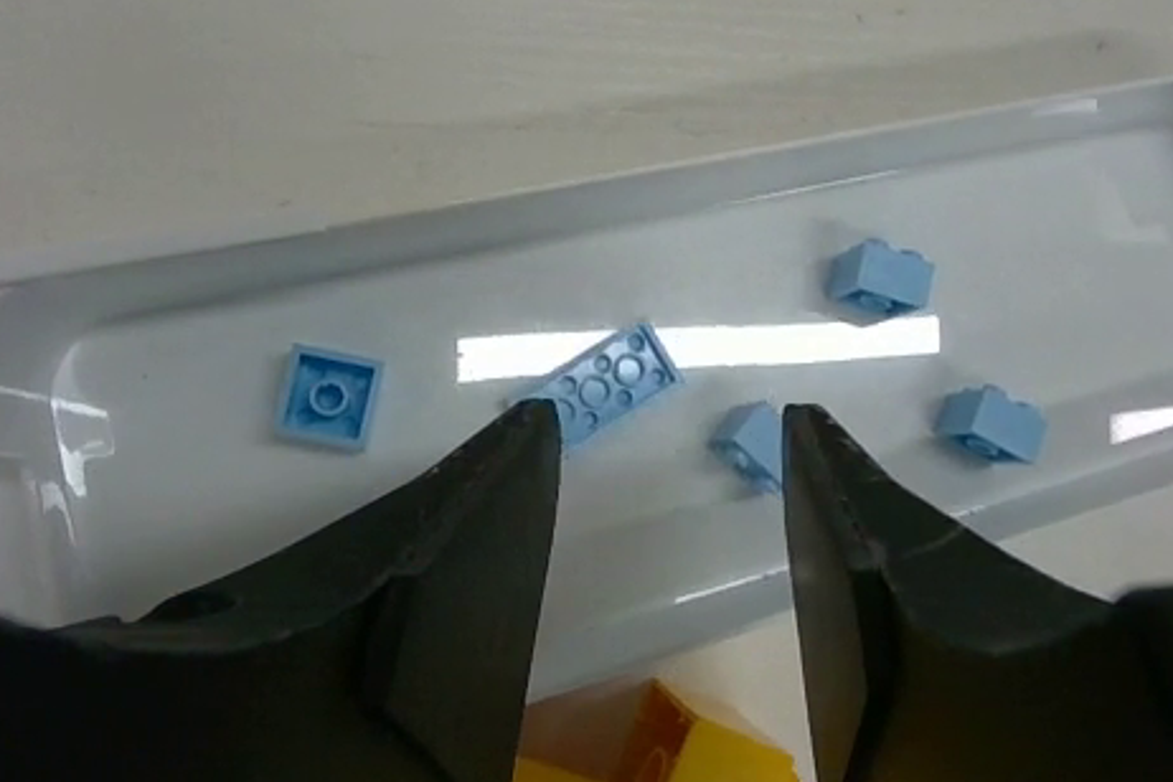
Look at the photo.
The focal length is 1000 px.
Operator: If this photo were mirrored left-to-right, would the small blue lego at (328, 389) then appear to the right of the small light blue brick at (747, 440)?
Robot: yes
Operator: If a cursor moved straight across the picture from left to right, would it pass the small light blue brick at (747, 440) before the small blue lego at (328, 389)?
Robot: no
